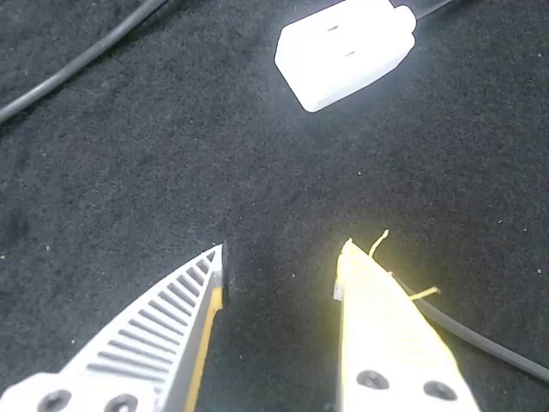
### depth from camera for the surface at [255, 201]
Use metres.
0.153 metres

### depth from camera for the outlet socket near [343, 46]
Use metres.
0.147 metres

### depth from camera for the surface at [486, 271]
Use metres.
0.156 metres

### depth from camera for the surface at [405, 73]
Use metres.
0.173 metres

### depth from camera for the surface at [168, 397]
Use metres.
0.072 metres

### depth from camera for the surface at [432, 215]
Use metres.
0.159 metres

